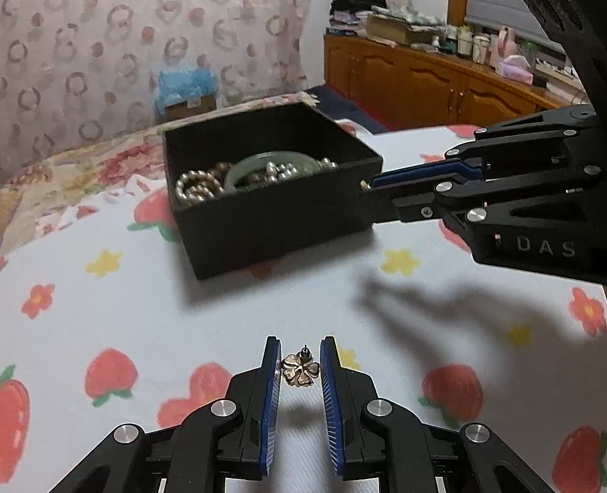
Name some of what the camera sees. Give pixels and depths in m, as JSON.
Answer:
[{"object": "wooden cabinet", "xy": [432, 81], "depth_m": 1.332}, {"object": "small gold flower earring", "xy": [300, 370], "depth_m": 0.122}, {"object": "open black box", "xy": [271, 216], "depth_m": 0.182}]

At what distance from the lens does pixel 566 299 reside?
175 millimetres

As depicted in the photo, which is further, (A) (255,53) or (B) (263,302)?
(A) (255,53)

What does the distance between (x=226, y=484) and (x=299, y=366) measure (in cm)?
6.5

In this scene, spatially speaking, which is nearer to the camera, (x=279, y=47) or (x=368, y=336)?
(x=368, y=336)

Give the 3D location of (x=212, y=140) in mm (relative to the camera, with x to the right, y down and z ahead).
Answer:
(-78, -92, 258)

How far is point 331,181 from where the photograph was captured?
0.183 meters

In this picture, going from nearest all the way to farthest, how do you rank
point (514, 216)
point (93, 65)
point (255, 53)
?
point (514, 216), point (93, 65), point (255, 53)

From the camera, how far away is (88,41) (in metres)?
1.214

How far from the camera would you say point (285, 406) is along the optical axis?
136 mm

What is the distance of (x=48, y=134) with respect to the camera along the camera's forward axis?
139.0 centimetres

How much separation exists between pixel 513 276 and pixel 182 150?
0.278 metres

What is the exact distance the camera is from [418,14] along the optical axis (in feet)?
4.450

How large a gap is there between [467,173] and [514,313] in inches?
4.11

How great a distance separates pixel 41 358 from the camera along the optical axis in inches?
5.71

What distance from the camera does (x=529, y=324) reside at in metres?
0.163

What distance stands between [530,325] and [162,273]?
0.801ft

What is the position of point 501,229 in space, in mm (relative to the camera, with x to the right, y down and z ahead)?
(62, -6, 86)
